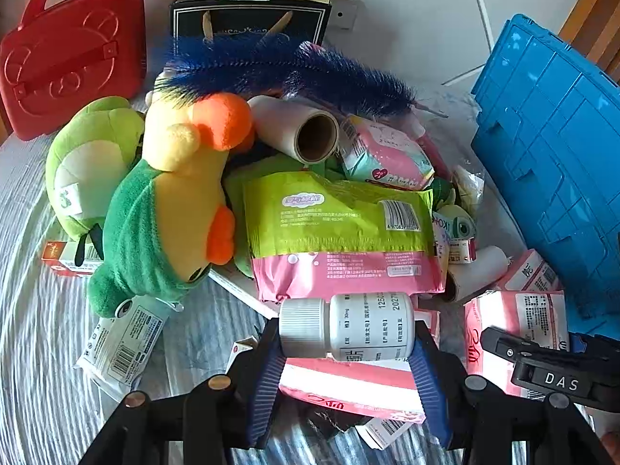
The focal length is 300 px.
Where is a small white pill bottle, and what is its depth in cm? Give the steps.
Position in the image: (362, 325)
Edge pixels: (279, 330), (414, 325)
Size in the image = √((414 - 279)² + (330 - 325)²) = 135 px
Real size ≈ 5.0 cm
Depth = focal length × real size / size in the image = 300 × 5.0 / 135 = 11.1 cm
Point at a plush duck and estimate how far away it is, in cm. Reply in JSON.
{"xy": [170, 223], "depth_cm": 16.3}
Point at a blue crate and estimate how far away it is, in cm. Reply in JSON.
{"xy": [581, 167], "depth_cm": 27.6}
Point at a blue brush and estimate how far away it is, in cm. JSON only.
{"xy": [247, 65], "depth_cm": 17.5}
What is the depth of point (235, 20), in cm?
35.3
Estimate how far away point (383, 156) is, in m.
0.25
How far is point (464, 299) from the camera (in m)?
0.35
